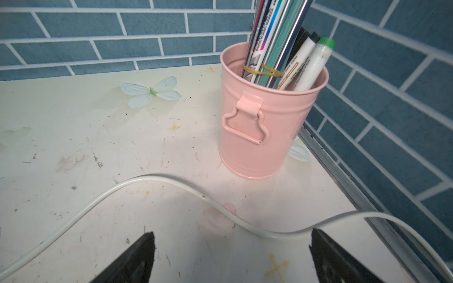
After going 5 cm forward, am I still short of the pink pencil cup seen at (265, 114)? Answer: Yes.
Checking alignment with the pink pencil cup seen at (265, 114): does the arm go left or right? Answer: Hmm, right.
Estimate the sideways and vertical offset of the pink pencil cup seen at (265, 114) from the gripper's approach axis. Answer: Move 2.9 cm right and 5.2 cm up.
